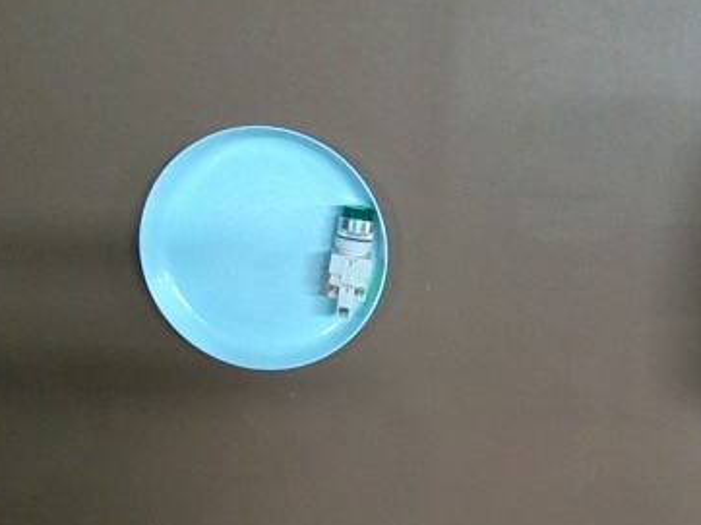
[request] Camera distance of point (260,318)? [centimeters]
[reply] 59.6 cm, roughly.
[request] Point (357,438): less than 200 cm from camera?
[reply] Yes
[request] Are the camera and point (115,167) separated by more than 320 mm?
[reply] Yes
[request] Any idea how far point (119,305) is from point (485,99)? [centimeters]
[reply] I'd say 32.3 cm.
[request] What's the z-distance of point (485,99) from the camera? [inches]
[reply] About 21.9 in.
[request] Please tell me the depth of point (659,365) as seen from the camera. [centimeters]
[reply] That's 58.7 cm.
